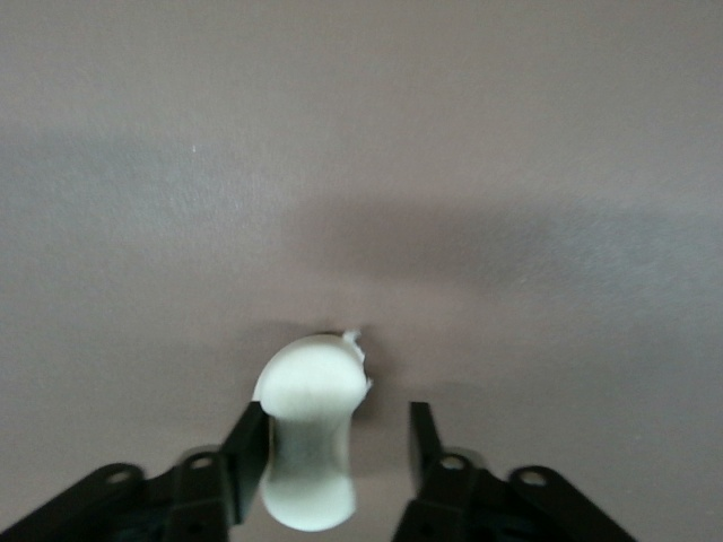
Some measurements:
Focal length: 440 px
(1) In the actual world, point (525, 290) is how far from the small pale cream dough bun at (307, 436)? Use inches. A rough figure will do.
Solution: My estimate is 4 inches.
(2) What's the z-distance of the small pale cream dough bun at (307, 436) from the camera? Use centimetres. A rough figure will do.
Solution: About 15 centimetres.
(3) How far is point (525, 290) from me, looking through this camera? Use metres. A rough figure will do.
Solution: It's about 0.17 metres away.
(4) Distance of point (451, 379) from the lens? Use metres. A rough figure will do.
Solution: Roughly 0.18 metres.
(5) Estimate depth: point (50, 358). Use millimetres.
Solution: It's about 176 millimetres away.
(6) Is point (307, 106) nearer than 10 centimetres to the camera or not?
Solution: Nope
